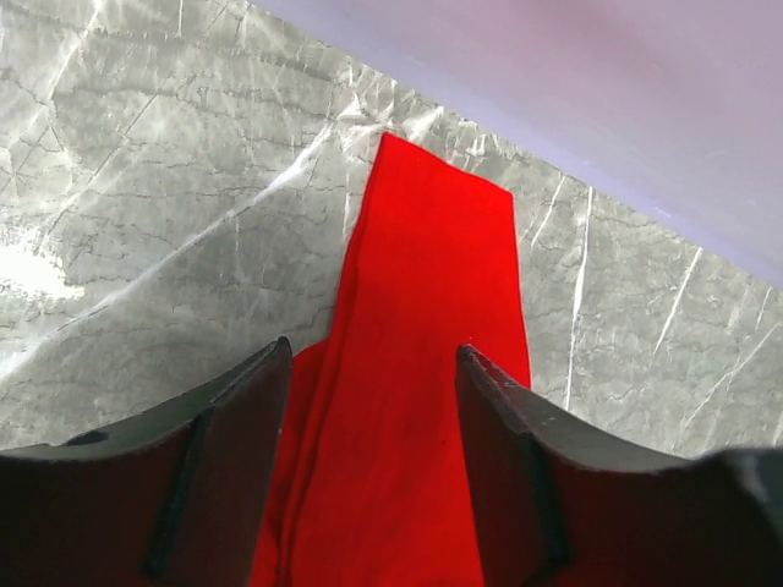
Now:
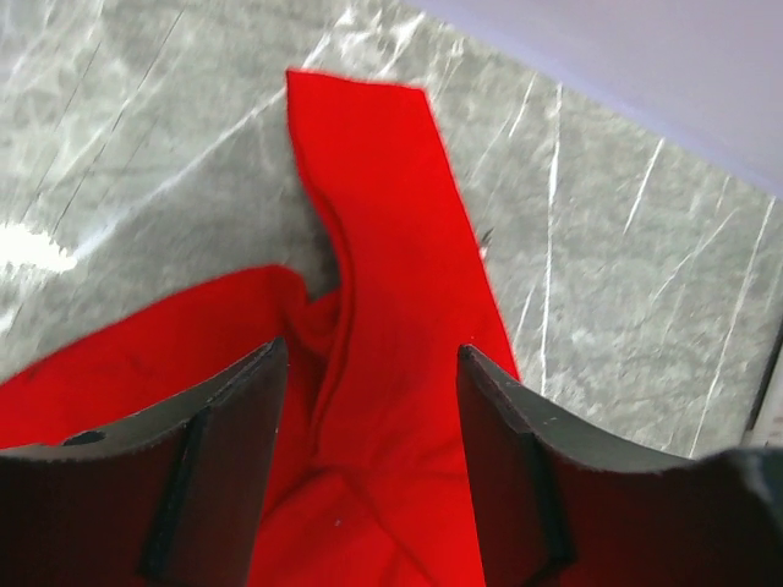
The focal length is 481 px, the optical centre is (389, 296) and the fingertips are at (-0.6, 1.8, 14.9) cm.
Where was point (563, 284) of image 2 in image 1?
[584, 411]
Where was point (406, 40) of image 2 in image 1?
[421, 135]
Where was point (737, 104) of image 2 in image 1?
out of view
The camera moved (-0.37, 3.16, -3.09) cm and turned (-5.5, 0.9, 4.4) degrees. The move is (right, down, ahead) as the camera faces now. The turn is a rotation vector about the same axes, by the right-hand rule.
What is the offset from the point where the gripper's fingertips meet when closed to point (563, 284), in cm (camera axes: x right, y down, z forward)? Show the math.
Same point in image 1: (584, 411)
Lens distortion: small
Without the rotation = (584, 411) rotated by (5.5, -0.9, -4.4) degrees = (578, 348)
Parallax in y = 348 - 284 = 64 px
Pixels from centre = 348 - 296 = 52 px
Depth = (focal length * move down - pixels from centre * move ahead) / parallax = (481 * 3.16 - 52 * (-3.09)) / 64 = (1519.96 - (-160.68)) / 64 = 1680.64 / 64 = 26.3 cm
Right of the camera = (x - centre x) * depth / focal length = (563 - 389) * 26.3 / 481 = 9.5 cm
Down from the camera = (y - centre y) * depth / focal length = (284 - 296) * 26.3 / 481 = -0.7 cm
From the fingertips = (right, down, depth) - fingertips = (9.5, -0.7, 26.3) - (-0.6, 1.8, 14.9) = (10.1, -2.5, 11.4) cm
Between the fingers? no
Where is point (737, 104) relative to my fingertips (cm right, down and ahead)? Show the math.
Same point in image 1: out of view, so can't triangulate
Depth by eye ~ 25.0 cm
Right of the camera ~ 18.3 cm
Down from the camera ~ -10.1 cm
From the fingertips = (right, down, depth) - fingertips = (18.3, -10.1, 25.0) - (-0.6, 1.8, 14.9) = (18.9, -11.9, 10.1) cm
Between the fingers? no
